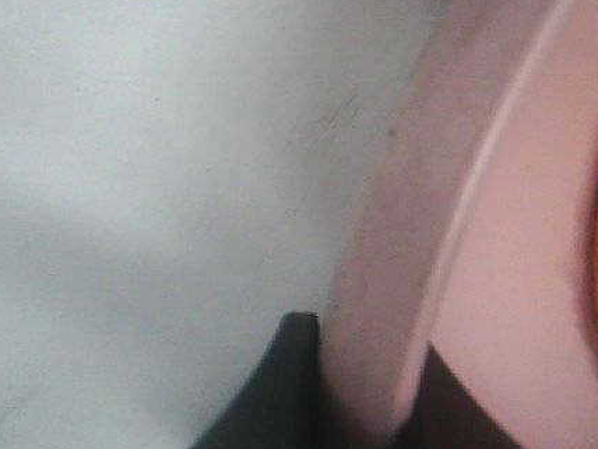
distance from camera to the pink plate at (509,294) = 13.8 centimetres
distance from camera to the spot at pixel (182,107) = 17.4 centimetres
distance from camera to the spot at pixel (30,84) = 15.6 centimetres
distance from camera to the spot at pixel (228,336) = 21.5 centimetres
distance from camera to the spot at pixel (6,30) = 14.9 centimetres
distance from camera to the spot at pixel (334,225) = 21.4 centimetres
